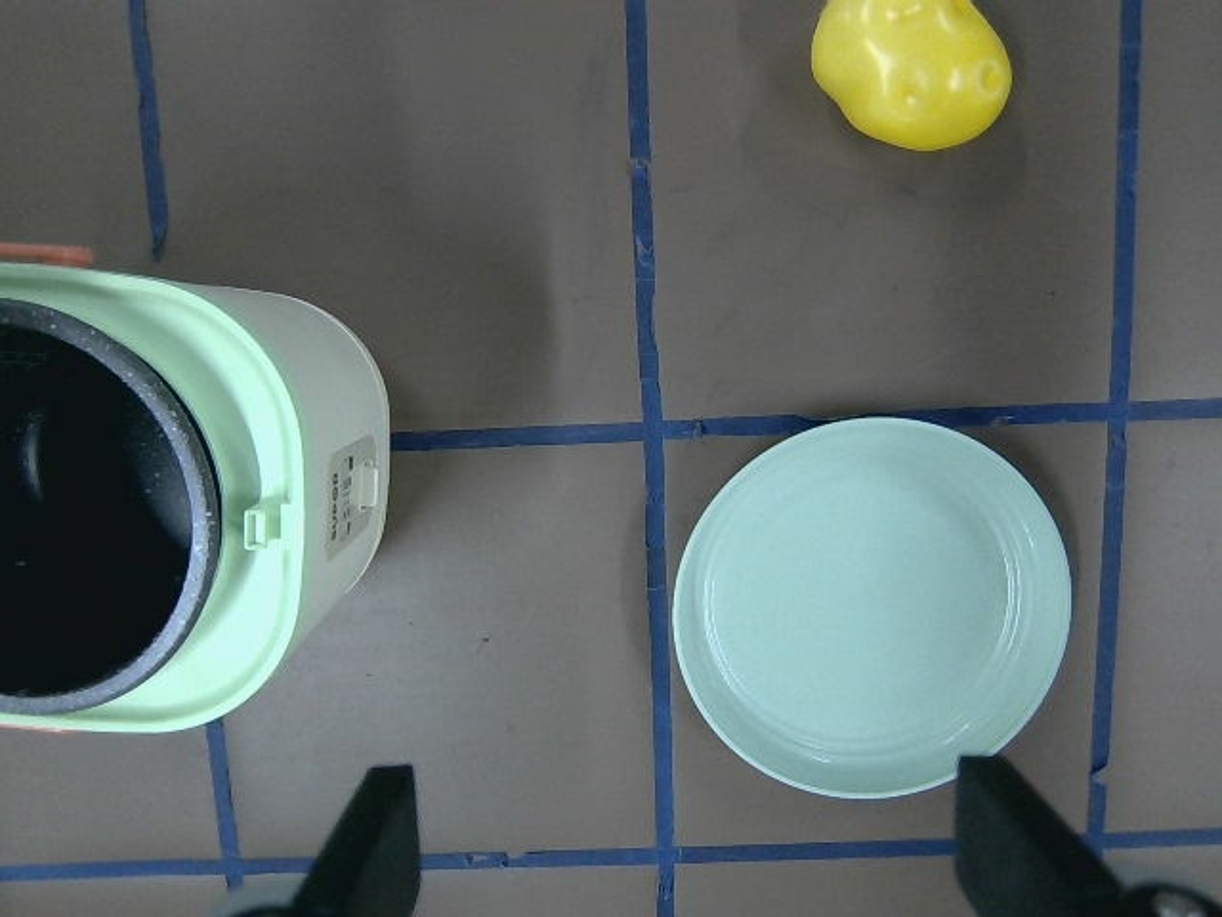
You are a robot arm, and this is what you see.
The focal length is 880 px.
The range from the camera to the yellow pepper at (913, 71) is 38 centimetres.
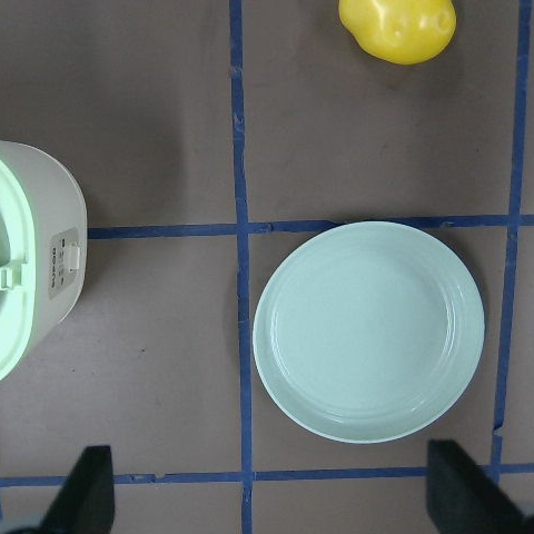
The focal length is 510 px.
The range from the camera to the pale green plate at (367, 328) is 46 centimetres.
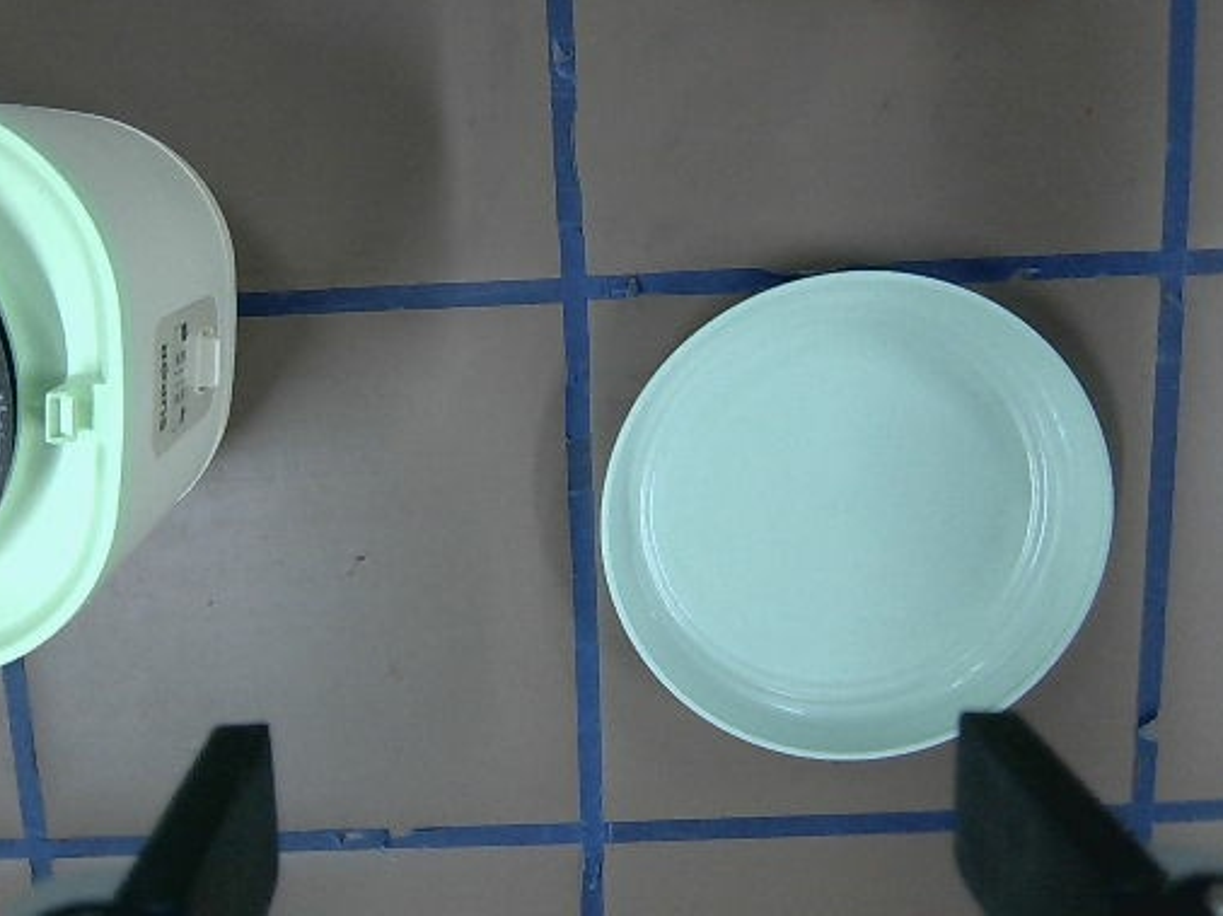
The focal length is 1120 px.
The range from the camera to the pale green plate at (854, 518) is 46 centimetres.
